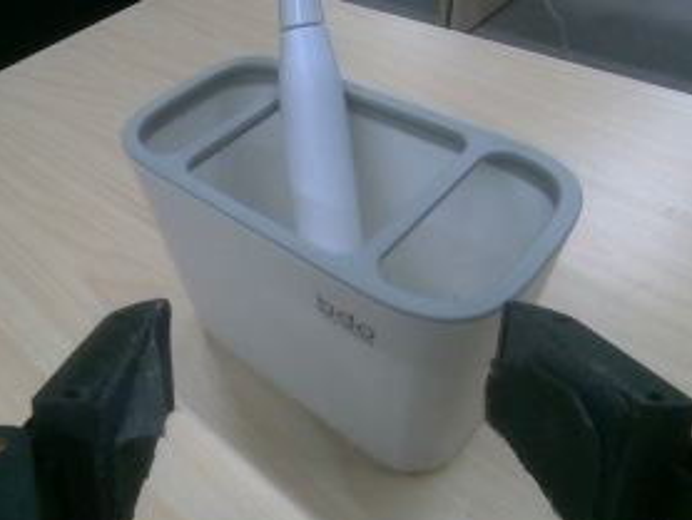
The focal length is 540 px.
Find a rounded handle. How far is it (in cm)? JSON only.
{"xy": [317, 123], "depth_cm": 18.4}
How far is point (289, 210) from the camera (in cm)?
22.9
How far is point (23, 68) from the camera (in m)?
0.47
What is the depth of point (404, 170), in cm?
19.6
